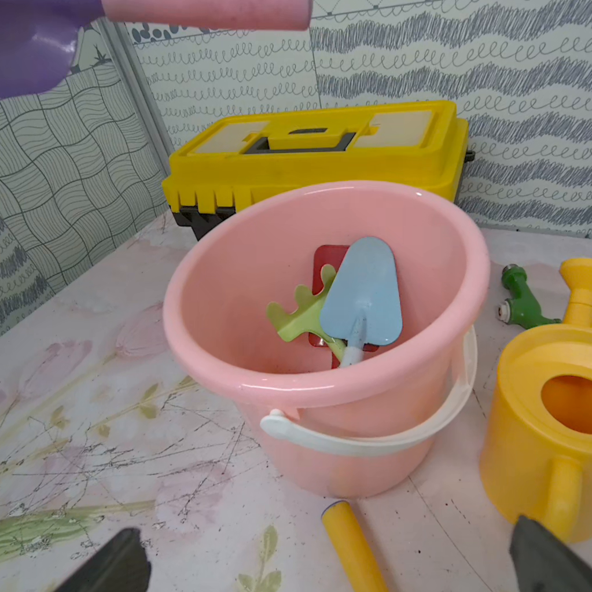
Distance, please: fingertips to the yellow watering can. -> about 9.1 inches
How much space is there between your fingertips and the pink bucket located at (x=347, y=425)? -> about 4.9 inches
